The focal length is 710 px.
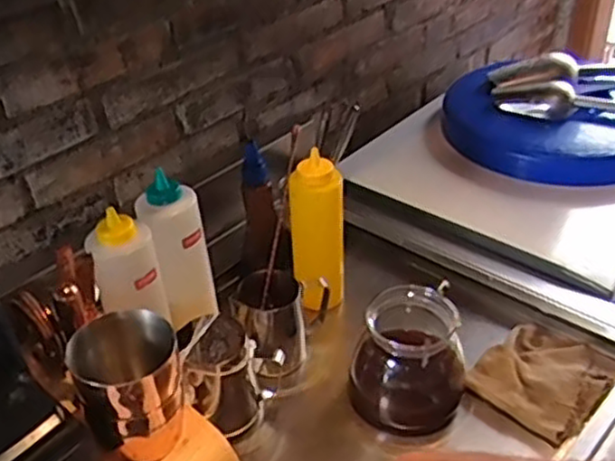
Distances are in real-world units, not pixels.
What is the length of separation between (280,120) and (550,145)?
412 millimetres

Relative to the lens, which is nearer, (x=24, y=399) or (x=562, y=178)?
(x=24, y=399)

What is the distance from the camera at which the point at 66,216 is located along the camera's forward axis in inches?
34.17

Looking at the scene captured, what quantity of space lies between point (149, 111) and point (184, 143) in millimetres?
83

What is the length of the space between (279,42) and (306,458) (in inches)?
23.58

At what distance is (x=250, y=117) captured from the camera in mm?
1057

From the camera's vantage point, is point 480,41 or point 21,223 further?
point 480,41

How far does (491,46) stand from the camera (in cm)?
156.4

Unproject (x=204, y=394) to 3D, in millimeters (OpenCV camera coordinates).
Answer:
(-110, 175, 753)

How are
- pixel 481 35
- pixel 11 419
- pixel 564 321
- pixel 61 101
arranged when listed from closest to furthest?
pixel 11 419 < pixel 61 101 < pixel 564 321 < pixel 481 35

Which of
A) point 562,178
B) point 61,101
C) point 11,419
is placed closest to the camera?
point 11,419

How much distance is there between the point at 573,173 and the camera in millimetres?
1091

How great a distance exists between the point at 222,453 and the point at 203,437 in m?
0.02

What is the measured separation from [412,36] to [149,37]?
608mm

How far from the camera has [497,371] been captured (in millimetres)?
797

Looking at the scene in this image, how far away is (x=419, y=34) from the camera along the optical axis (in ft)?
4.38

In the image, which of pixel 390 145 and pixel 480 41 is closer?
pixel 390 145

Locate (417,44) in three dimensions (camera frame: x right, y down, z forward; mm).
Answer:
(206, -349, 1340)

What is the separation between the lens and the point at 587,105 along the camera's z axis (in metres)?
1.14

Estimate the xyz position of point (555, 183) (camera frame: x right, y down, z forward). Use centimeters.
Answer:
(38.2, -7.3, 110.9)

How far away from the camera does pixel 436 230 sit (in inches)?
40.01

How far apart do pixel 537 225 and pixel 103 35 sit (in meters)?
0.71

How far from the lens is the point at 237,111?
1.03 metres
